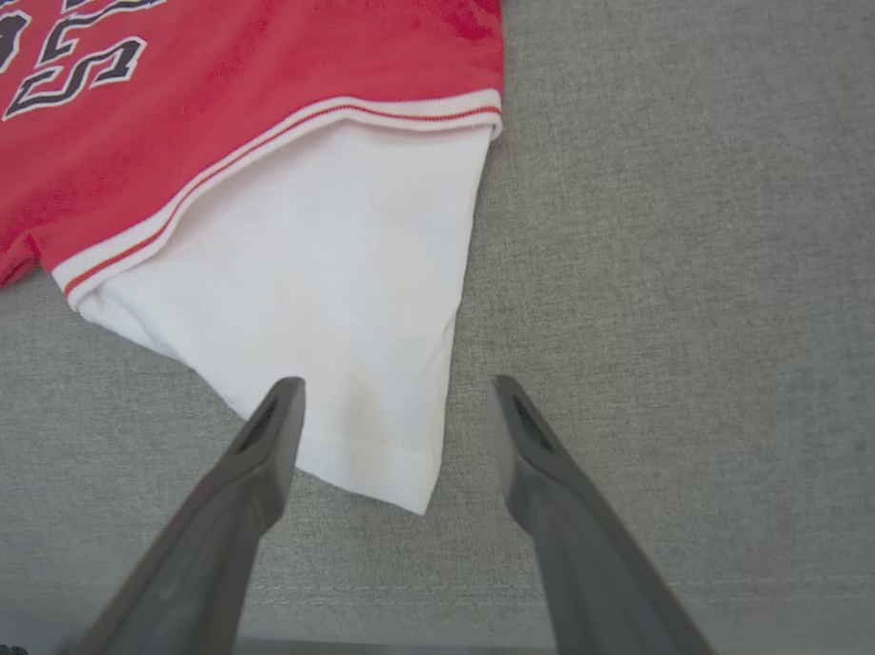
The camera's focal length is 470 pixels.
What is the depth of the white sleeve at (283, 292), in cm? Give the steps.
True size ≈ 10.7 cm
Opposite edges: (128, 268), (453, 319)
Apparent size = √((453 − 128)² + (319 − 268)²) = 329 px
Depth = focal length × true size ÷ apparent size = 470 × 10.7 ÷ 329 = 15.3 cm
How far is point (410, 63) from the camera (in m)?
0.147
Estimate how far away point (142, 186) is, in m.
0.161
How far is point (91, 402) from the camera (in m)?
0.162
